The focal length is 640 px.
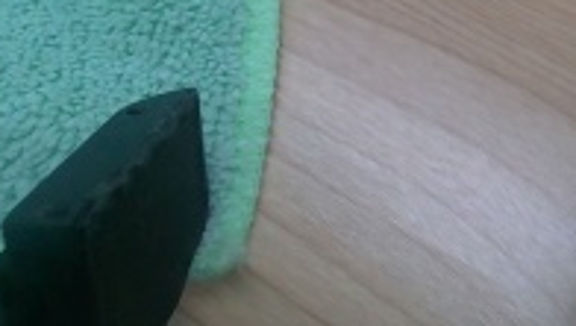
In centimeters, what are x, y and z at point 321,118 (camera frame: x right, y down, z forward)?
(0.6, -0.8, 11.2)

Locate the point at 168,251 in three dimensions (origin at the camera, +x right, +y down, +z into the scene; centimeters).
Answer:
(-1.4, 1.0, 8.3)

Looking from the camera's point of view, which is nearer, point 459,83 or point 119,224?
point 119,224

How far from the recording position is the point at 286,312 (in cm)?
10.5

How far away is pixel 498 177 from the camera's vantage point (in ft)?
0.35

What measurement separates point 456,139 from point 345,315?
35 mm

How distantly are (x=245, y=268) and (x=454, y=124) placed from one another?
4.2cm

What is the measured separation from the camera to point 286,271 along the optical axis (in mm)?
107

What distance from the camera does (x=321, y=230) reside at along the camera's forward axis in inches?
4.23

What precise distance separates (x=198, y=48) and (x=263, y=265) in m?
0.04

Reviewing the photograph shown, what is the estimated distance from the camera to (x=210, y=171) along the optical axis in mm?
112

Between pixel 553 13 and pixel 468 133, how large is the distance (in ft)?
0.10

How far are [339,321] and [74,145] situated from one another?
0.05 m

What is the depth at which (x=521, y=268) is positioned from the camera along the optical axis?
4.00 inches

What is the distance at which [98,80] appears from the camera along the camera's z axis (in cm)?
10.9

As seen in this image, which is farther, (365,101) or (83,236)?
(365,101)

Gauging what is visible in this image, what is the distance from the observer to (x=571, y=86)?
0.11m

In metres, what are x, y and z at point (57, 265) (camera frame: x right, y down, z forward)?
(-0.021, 0.009, 0.066)

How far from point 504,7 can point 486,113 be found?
0.071 feet

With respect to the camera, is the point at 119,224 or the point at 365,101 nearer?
the point at 119,224

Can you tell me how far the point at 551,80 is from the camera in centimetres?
10.9
